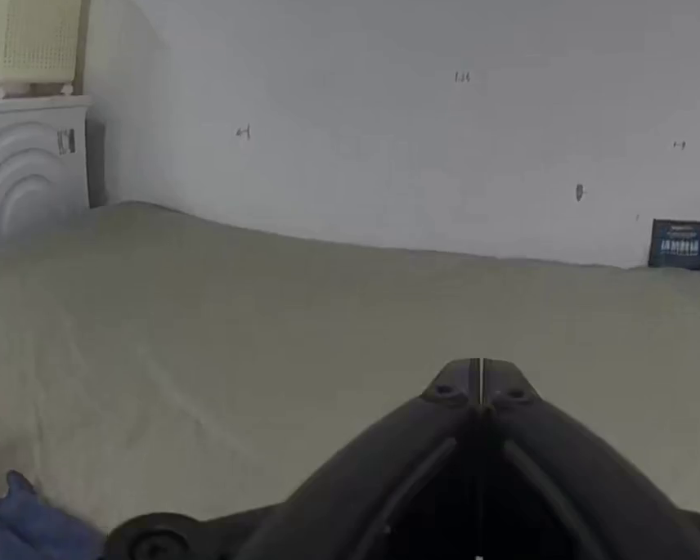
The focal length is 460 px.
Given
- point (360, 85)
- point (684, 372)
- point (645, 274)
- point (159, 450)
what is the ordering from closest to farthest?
point (159, 450)
point (684, 372)
point (645, 274)
point (360, 85)

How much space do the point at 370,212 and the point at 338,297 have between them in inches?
17.03

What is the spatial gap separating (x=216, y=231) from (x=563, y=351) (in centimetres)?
94.5

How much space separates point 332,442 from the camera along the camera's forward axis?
1.747ft

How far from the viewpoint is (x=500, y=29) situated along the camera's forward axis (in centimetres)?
100.3

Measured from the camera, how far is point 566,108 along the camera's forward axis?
101.8 cm

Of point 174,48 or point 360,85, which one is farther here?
point 174,48

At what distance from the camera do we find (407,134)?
1176 mm

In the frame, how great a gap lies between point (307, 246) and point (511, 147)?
586 millimetres

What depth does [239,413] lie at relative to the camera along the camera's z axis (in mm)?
576

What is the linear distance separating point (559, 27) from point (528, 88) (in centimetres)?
18.3

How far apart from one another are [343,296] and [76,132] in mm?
1116

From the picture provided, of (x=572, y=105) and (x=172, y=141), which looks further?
(x=172, y=141)

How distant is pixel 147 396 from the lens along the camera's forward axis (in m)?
0.59

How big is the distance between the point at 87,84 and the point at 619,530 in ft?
6.29

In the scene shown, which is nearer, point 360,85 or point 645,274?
point 645,274

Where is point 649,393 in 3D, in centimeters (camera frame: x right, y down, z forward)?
(39.8, 18.3, 55.2)

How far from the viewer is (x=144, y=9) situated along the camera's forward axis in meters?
1.32

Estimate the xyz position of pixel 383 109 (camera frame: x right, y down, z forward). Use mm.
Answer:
(79, -445, 1174)

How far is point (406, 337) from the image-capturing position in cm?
76.3

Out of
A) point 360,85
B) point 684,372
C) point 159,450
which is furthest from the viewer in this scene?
point 360,85

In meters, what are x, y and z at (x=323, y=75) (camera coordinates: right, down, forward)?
(-0.092, -0.546, 1.196)

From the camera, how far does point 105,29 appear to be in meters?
1.40
